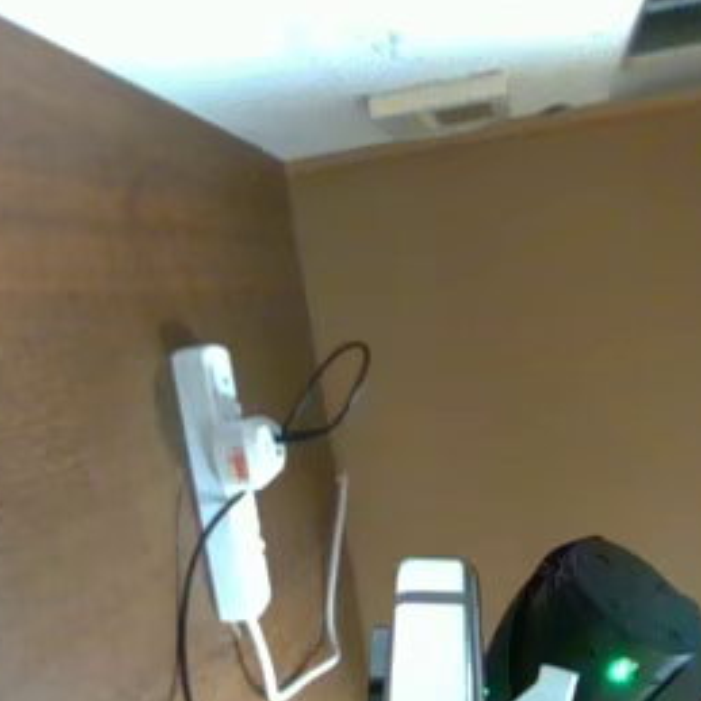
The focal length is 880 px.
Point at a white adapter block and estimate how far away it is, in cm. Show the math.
Position in the image: (204, 380)
Opposite edges: (199, 349), (246, 621)
Apparent size = √((246 - 199)² + (621 - 349)²) = 276 px
True size ≈ 20.5 cm
Distance = focal length · true size / apparent size = 880 · 20.5 / 276 = 65.4 cm
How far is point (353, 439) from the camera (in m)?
1.038
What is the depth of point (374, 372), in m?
1.022
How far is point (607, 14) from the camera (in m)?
0.634
